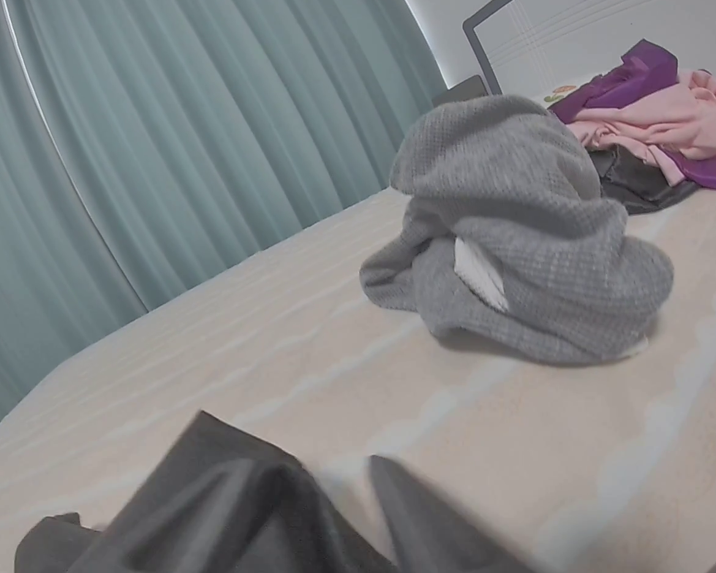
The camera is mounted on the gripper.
Q: Which is closest to the camera between the spot at [472, 279] and the spot at [95, 156]?
A: The spot at [472, 279] is nearer the lens.
Q: Of the spot at [10, 352] and the spot at [136, 415], which one is farther from the camera?
A: The spot at [10, 352], by depth.
Q: Would you say the spot at [380, 159] or the spot at [579, 421] is farther from the camera?
A: It's the spot at [380, 159].
Q: What's the range from the camera to the spot at [495, 203]? (Unit: millimetres)
A: The spot at [495, 203] sits about 155 millimetres away.
Q: How far is the spot at [10, 352] from the spot at [579, 421]? (Unit: millimetres)
A: Roughly 2245 millimetres.
Q: Q: distance between the spot at [472, 279] and the spot at [136, 415]? (Unit: millimetres)
A: That's roughly 319 millimetres.
Q: Any idea how far the spot at [380, 159] is from the spot at [95, 156]? (Unit: millimetres)
A: I get 1269 millimetres.
